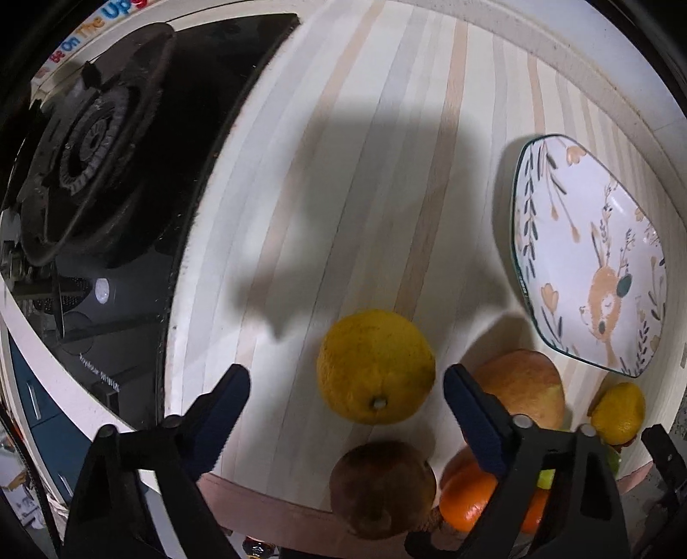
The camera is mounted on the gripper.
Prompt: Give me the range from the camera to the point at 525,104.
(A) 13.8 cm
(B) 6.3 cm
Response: A

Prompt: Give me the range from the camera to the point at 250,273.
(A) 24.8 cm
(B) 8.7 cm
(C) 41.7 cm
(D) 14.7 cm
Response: D

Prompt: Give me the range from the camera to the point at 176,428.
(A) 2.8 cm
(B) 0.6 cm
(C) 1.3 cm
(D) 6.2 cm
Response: D

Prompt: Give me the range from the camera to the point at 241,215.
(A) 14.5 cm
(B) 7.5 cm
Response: A

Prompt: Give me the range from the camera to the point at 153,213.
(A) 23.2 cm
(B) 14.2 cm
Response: B

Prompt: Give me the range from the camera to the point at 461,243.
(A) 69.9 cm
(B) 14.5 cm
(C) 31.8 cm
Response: B

